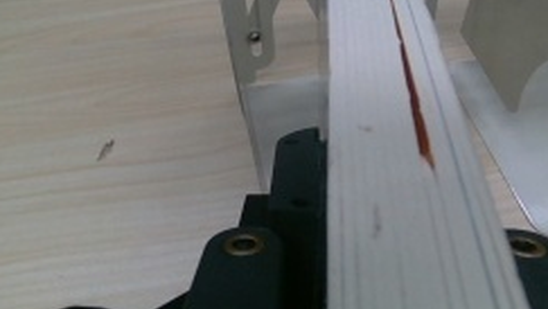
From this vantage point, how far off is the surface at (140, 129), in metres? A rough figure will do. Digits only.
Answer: 0.30
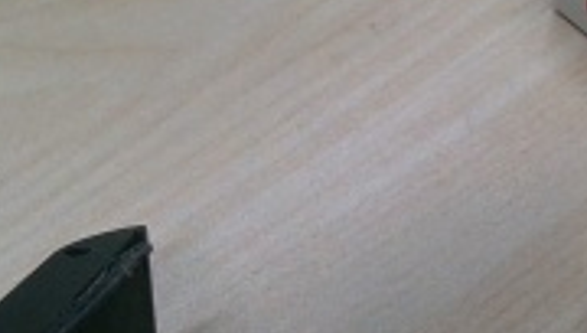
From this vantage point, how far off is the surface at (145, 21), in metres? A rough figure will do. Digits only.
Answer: 0.14
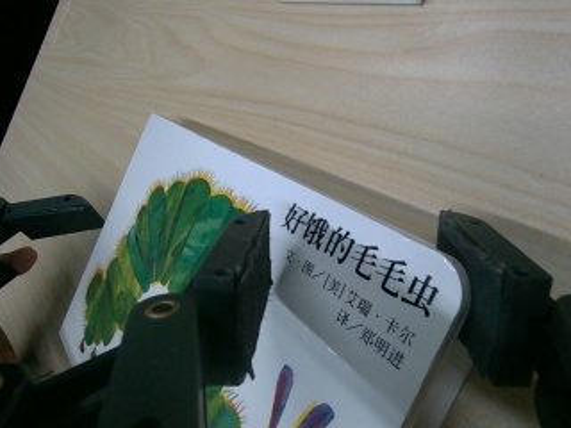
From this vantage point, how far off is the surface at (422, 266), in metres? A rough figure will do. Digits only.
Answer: 0.08
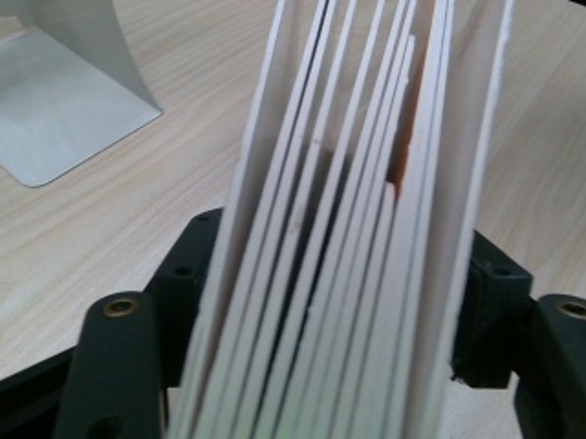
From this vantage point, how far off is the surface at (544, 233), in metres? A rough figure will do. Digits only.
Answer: 0.21
